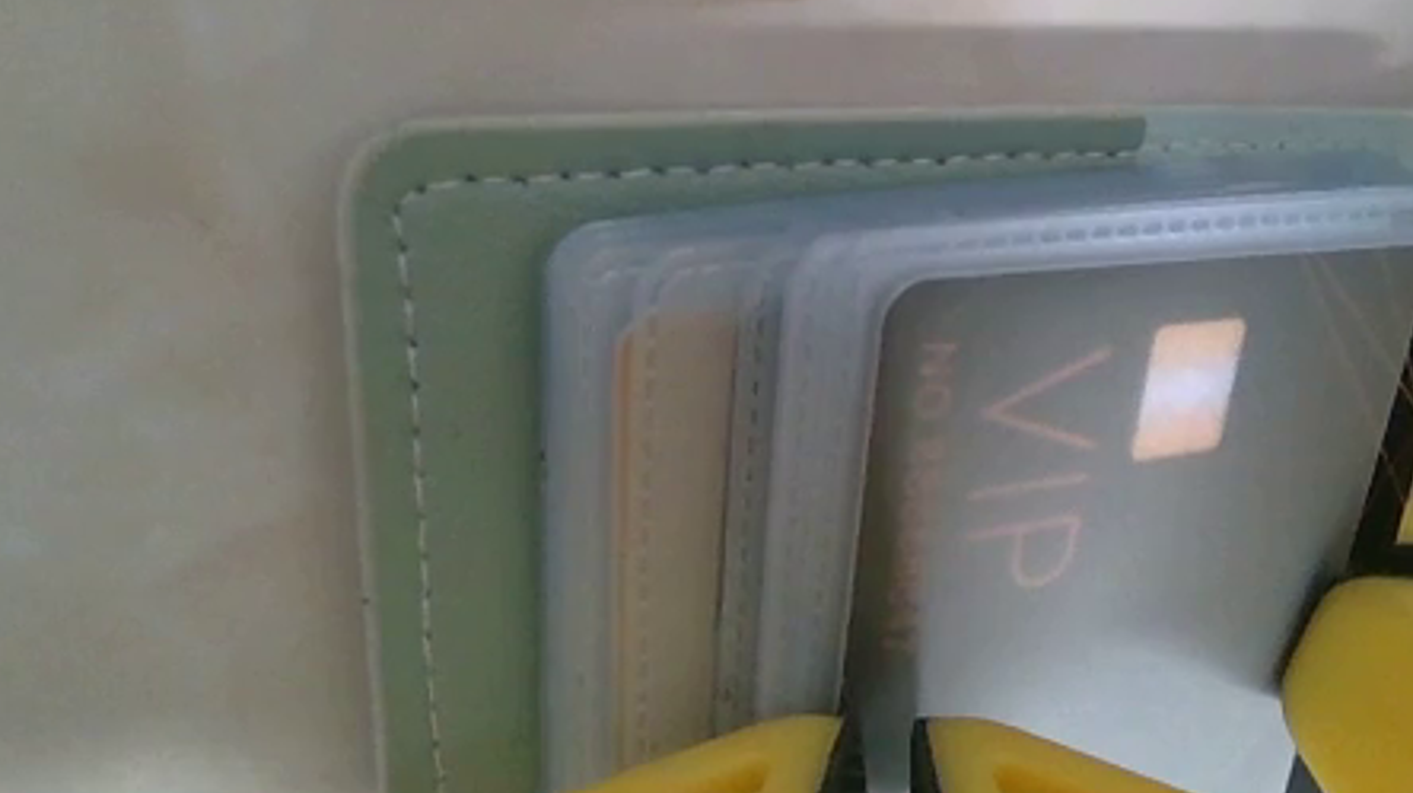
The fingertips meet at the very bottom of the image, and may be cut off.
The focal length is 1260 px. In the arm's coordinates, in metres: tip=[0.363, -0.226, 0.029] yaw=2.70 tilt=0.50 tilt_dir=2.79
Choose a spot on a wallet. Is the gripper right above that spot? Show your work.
Wallet: pixel (463, 466)
Going straight down, the gripper lands at: (859, 744)
Gap right in the image: about -0.024 m
Gap up in the image: about 0.028 m
Image right, in the arm's axes = (cos(yaw), sin(yaw)) = (cos(2.70), sin(2.70)) = (-0.904, 0.427)
Image up, in the arm's axes = (-sin(yaw), cos(yaw)) = (-0.427, -0.904)
Move = gap right * image right + gap up * image up = -0.024 * (-0.904, 0.427) + 0.028 * (-0.427, -0.904) = (0.010, -0.036) m
New position = tip + move = (0.363, -0.226) + (0.010, -0.036) = (0.373, -0.262) m
Length of the move = sqrt(0.010^2 + (-0.036)^2) = 0.037 m
Lined up (within 0.02 m)? 0.037 >= 0.02, so no
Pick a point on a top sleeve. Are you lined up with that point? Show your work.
Top sleeve: pixel (819, 501)
Going straight down, the gripper lands at: (859, 744)
Gap right in the image: about -0.003 m
Gap up in the image: about 0.023 m
Image right, in the arm's axes = (cos(yaw), sin(yaw)) = (cos(2.70), sin(2.70)) = (-0.904, 0.427)
Image up, in the arm's axes = (-sin(yaw), cos(yaw)) = (-0.427, -0.904)
Move = gap right * image right + gap up * image up = -0.003 * (-0.904, 0.427) + 0.023 * (-0.427, -0.904) = (-0.007, -0.022) m
New position = tip + move = (0.363, -0.226) + (-0.007, -0.022) = (0.356, -0.248) m
Length of the move = sqrt((-0.007)^2 + (-0.022)^2) = 0.023 m
Lined up (within 0.02 m)? 0.023 >= 0.02, so no
